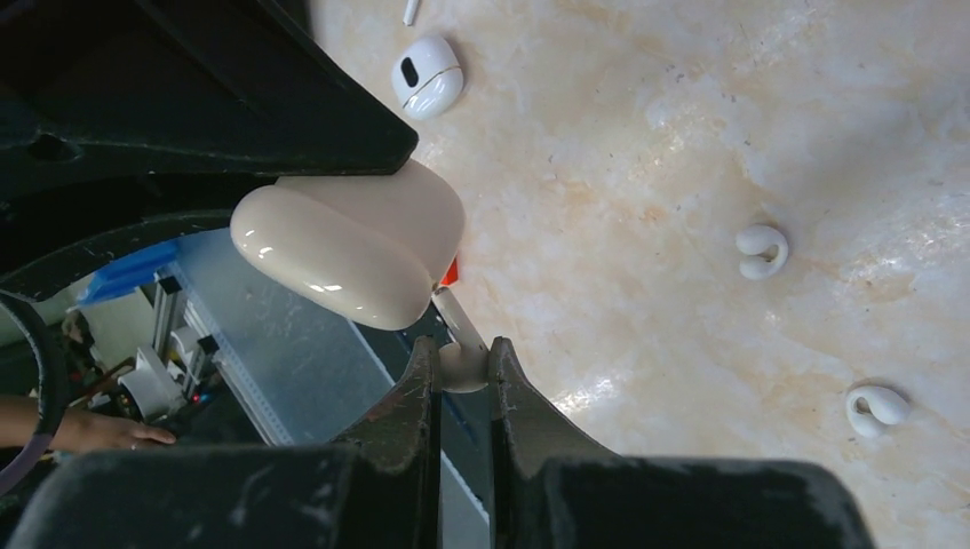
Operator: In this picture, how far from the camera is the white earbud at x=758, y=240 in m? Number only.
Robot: 0.242
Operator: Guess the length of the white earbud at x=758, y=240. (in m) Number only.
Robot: 0.027
